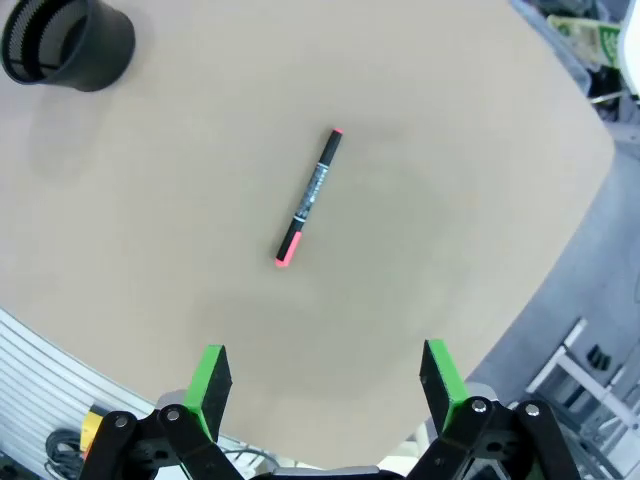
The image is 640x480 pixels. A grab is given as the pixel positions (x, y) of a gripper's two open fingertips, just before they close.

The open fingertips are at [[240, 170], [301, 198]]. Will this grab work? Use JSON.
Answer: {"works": false, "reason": "misses"}

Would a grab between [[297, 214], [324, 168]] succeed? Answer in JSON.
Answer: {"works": false, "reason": "too_narrow"}

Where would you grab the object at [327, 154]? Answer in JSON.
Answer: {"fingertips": [[290, 191], [325, 206]]}

